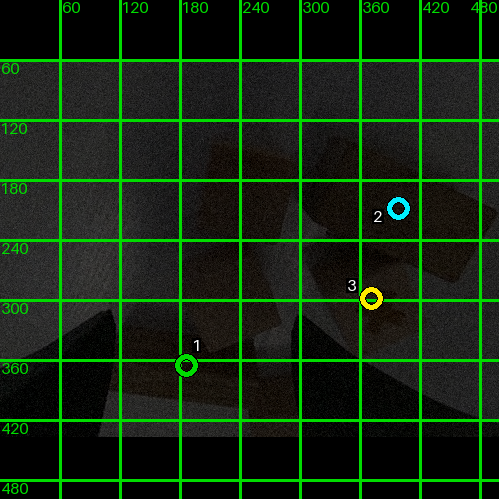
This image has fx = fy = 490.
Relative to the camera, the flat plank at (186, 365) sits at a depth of 190 millimeters.
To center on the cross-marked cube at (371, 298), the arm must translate right.
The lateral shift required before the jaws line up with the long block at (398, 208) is 67 millimeters to the right.
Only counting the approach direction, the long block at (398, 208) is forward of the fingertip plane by 41 millimeters.
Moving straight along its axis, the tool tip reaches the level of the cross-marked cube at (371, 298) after 24 millimeters.
